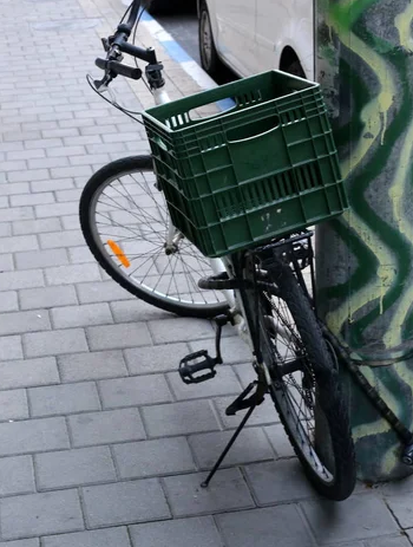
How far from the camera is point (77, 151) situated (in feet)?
24.3

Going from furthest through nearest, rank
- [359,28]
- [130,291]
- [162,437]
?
[130,291], [162,437], [359,28]

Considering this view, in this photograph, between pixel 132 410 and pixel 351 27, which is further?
pixel 132 410

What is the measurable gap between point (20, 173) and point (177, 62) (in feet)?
11.2

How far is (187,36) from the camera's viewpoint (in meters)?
11.4

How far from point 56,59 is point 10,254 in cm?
507

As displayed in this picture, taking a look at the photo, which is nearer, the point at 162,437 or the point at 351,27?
the point at 351,27

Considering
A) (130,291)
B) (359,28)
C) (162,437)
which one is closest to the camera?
(359,28)

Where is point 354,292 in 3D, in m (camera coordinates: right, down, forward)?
(0.45, 0.06, 3.38)

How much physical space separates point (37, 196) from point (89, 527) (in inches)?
133

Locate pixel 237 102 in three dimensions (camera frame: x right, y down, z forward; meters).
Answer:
(0.10, -0.55, 3.54)

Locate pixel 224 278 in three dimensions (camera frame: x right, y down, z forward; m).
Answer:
(0.06, 0.02, 3.86)

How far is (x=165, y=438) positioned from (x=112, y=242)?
1.32 m

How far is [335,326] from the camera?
3449 millimetres

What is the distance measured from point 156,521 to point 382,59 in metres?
1.58

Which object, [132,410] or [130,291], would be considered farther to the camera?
[130,291]

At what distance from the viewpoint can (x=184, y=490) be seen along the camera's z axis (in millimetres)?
3663

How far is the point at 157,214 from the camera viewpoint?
5.02 m

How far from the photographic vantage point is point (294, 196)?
3.07 meters

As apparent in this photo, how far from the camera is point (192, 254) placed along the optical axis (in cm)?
481

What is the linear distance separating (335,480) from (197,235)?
89 cm

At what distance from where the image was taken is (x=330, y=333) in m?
3.43

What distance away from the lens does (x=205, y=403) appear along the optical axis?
421 cm
